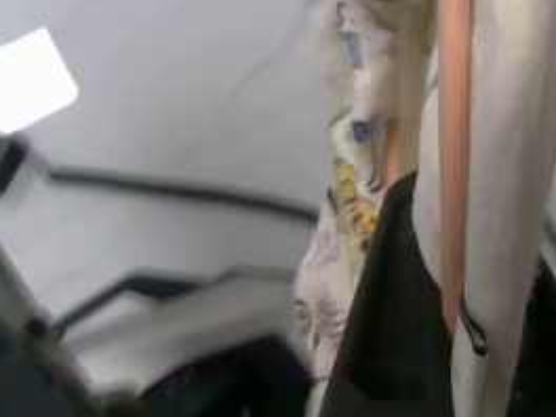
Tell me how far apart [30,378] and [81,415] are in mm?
29

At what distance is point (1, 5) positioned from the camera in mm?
1269

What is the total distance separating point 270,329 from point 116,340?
7.25 inches

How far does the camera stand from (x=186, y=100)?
117.7cm

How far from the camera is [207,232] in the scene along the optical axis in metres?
1.107

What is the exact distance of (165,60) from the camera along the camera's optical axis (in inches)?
47.40

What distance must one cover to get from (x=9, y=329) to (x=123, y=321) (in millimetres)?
538

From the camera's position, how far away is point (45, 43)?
1.238m

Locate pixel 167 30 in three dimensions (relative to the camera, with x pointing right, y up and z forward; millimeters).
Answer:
(-186, 310, 1220)

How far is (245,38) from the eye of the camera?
1199mm

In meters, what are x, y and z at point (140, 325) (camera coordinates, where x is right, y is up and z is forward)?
(-0.161, -0.140, 0.851)

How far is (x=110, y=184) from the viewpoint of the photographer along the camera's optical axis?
1150 mm

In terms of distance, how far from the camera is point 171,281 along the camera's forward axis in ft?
2.876

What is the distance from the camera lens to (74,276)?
1113mm

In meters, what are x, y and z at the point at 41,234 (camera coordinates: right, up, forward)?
(-0.367, -0.041, 1.139)
